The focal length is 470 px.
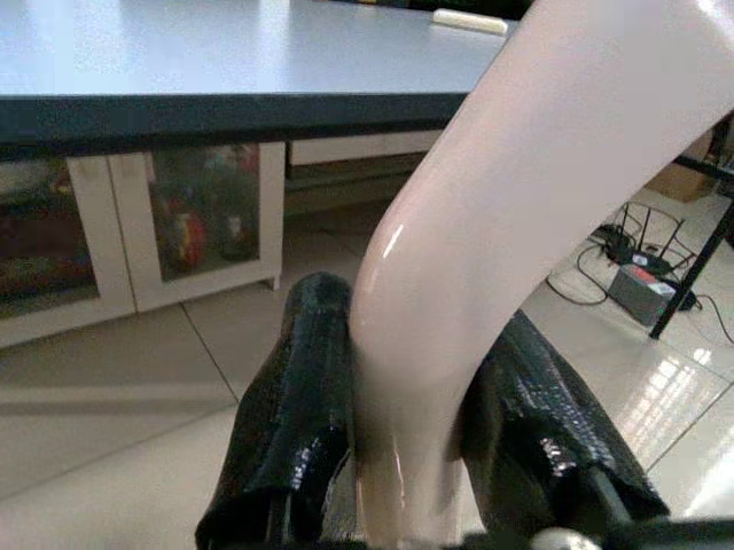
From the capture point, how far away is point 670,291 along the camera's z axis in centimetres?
114.0

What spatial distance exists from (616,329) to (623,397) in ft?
0.785

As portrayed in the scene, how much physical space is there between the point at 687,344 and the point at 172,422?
1.151 metres

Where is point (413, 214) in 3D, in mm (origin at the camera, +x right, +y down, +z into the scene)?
(6, -7, 62)

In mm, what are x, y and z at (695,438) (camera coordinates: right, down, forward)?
(627, 321, 875)

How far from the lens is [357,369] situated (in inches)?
2.68

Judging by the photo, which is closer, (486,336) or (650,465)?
(486,336)

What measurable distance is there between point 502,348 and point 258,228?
0.999 meters

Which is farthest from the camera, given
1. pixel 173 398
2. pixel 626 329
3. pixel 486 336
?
pixel 626 329

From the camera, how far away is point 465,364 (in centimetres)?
6.2

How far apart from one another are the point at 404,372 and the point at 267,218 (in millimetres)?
980

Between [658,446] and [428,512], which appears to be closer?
[428,512]

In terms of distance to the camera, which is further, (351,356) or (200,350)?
(200,350)

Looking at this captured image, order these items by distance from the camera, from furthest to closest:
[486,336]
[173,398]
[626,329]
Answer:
[626,329] > [173,398] > [486,336]

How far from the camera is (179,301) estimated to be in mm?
1021

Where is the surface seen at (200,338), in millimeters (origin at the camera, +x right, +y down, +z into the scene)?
(-332, 138, 923)

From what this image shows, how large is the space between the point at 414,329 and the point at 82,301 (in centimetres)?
98.5

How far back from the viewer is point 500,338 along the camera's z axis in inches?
2.54

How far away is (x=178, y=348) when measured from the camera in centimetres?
89.4

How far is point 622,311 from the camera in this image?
1.203 metres

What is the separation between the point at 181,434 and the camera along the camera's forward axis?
76.8 centimetres

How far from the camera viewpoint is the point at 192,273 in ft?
3.237

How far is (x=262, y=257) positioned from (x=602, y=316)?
2.802 ft
